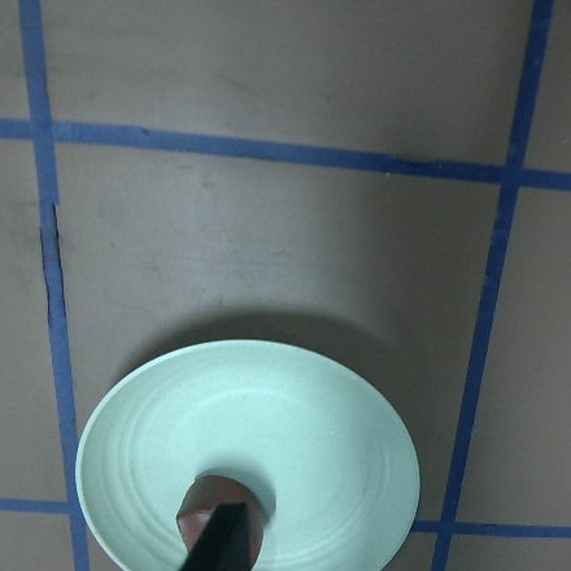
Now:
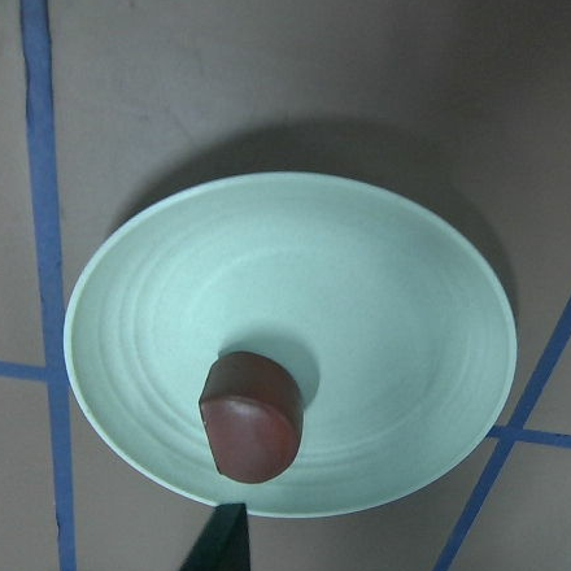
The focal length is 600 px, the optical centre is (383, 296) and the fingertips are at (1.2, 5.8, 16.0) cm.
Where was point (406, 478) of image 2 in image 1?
out of view
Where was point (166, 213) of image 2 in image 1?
[144, 375]
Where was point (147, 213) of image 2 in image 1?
[130, 376]
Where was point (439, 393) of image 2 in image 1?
[373, 496]
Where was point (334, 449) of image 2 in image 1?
[298, 553]
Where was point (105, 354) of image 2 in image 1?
[109, 486]
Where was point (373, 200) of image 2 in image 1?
[288, 352]
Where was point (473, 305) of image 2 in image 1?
[380, 421]
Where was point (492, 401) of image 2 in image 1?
[411, 498]
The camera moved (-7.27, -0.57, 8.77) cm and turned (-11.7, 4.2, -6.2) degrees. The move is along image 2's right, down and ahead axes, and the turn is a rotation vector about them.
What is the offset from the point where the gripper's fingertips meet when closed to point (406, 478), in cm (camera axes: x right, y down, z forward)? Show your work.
Same point in image 1: out of view, so can't triangulate
Depth ≈ 31.9 cm
Right of the camera = (x − centre x) × depth / focal length = (406 − 383) × 31.9 / 600 = 1.2 cm
Down from the camera = (y − centre y) × depth / focal length = (478 − 296) × 31.9 / 600 = 9.7 cm
Offset = (right, down, depth) − fingertips = (1.2, 9.7, 31.9) − (1.2, 5.8, 16.0) = (0.0, 3.9, 15.9) cm
Between the fingers? no
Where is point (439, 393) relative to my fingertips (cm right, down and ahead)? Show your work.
Same point in image 1: (373, 496)
Lens distortion: small
Without the rotation = (373, 496) rotated by (11.7, -4.2, 6.2) degrees = (316, 363)
Shift in x = 316 − 439 = -123 px
Pixels from centre = 316 − 383 = -67 px
Depth = (focal length × move right − pixels from centre × move ahead) / shift = (600 × (-7.27) − (-67) × 8.77) / (-123) = (-4362 − (-587.59)) / (-123) = -3774.41 / (-123) = 30.7 cm
Right of the camera = (x − centre x) × depth / focal length = (439 − 383) × 30.7 / 600 = 2.9 cm
Down from the camera = (y − centre y) × depth / focal length = (393 − 296) × 30.7 / 600 = 5.0 cm
Offset = (right, down, depth) − fingertips = (2.9, 5.0, 30.7) − (1.2, 5.8, 16.0) = (1.7, -0.8, 14.7) cm
Between the fingers? no
